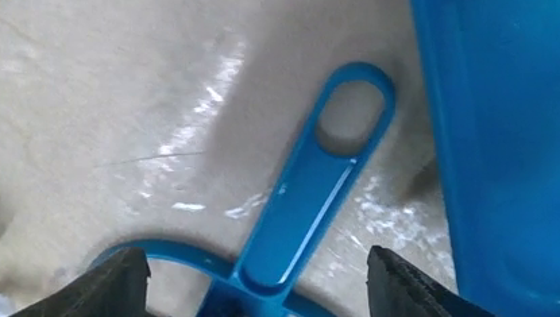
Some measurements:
Point 468,109: less than 20 centimetres from camera?
Yes
How far off is point 184,166 from whoever took this picture, in centimetres? Round it. Spell it out.
Seventeen centimetres
Which one is deeper in the image, point 533,47 or point 329,120?
Point 329,120
Depth reading at point 166,128, in centimetres? Round it. Spell it out.
Sixteen centimetres
quick check: point 141,31 or point 485,47 closer to cam?
Point 485,47
Distance between point 468,109 and point 166,128 please
Use centimetres. Round it. Spell it out.
Eight centimetres
